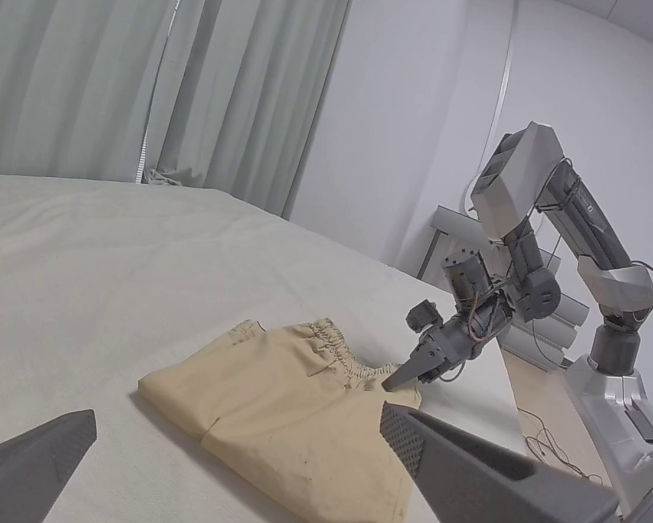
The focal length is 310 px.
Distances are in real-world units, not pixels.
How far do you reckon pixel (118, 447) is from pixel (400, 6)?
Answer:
9.1 feet
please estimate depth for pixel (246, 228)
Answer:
3.2 feet
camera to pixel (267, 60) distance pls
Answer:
5.1 feet
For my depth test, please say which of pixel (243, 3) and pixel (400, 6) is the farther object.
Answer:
pixel (400, 6)
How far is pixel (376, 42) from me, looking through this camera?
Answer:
6.6 feet
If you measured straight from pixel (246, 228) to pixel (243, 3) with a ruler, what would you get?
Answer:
3.8 feet
